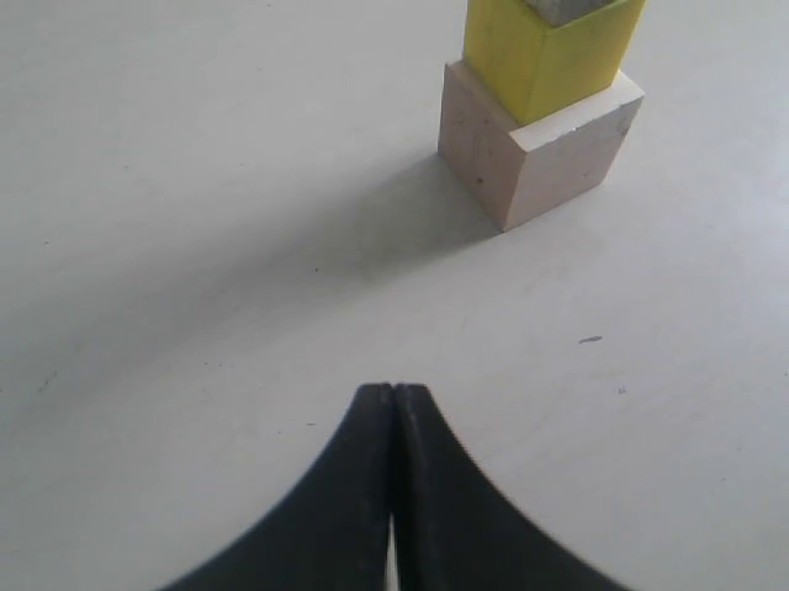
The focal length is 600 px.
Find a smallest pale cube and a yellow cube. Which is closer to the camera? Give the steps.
Smallest pale cube: at (522, 171), depth ≈ 32.9 cm
Yellow cube: at (538, 67), depth ≈ 28.9 cm
Comparison: 28.9 < 32.9
Answer: yellow cube
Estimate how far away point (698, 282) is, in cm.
36.3
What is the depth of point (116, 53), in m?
0.463
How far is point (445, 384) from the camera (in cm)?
33.4
